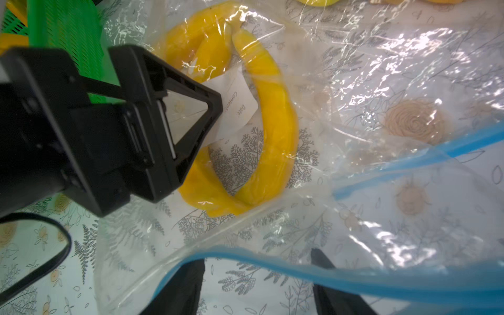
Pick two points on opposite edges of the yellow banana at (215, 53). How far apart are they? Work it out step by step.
Actual span ≈ 3.4 cm
Edge pixels: (199, 46), (229, 60)
Span in pixels = √((229 - 199)² + (60 - 46)²) = 33 px
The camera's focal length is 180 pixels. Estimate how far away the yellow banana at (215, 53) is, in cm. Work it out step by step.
Distance = focal length × actual span / span in pixels = 180 × 3.4 / 33 = 18.5 cm
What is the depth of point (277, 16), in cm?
20.7
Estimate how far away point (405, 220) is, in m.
0.13
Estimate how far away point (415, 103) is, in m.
0.15
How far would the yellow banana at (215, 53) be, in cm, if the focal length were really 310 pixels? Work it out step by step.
Distance = focal length × actual span / span in pixels = 310 × 3.4 / 33 = 31.9 cm
